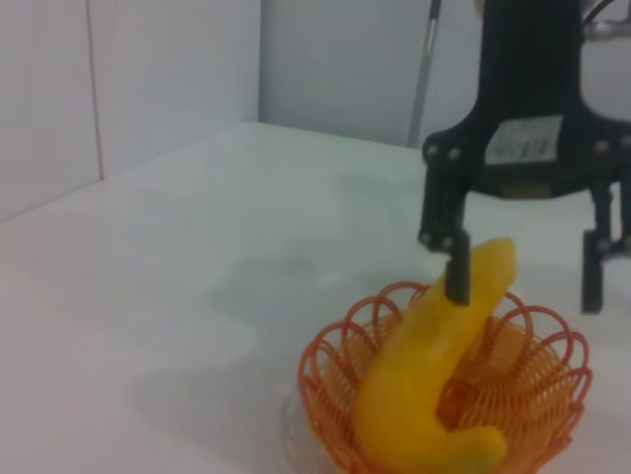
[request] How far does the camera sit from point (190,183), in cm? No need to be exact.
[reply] Maybe 65 centimeters.
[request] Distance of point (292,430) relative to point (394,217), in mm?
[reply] Close to 325 millimeters.
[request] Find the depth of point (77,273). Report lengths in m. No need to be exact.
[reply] That's 0.45 meters.
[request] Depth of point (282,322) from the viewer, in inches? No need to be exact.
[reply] Somewhere near 16 inches.
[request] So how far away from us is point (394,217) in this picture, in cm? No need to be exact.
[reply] Around 60 centimeters.
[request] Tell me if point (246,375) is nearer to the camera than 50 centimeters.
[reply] yes
